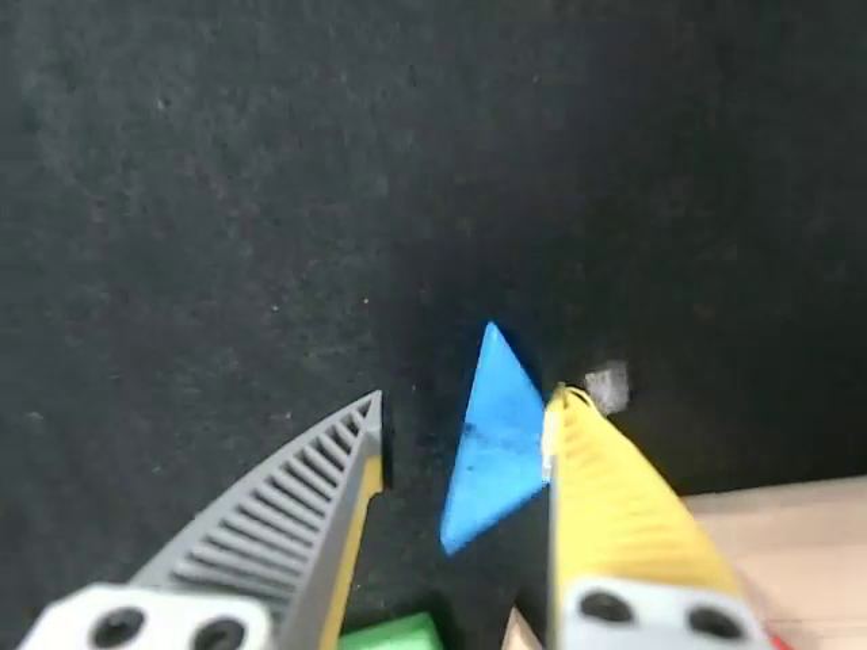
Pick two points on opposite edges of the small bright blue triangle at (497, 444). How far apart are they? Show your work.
Physical span ≈ 1.6 cm
Edges: (461, 436), (540, 454)
Apparent span = sqrt((540 - 461)^2 + (454 - 436)^2) = 81 px
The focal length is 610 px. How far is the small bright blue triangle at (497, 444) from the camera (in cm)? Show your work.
Depth = focal length * physical span / apparent span = 610 * 1.6 / 81 = 12.0 cm
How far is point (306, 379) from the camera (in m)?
0.12
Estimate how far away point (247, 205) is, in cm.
11.8
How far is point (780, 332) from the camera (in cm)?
11.4
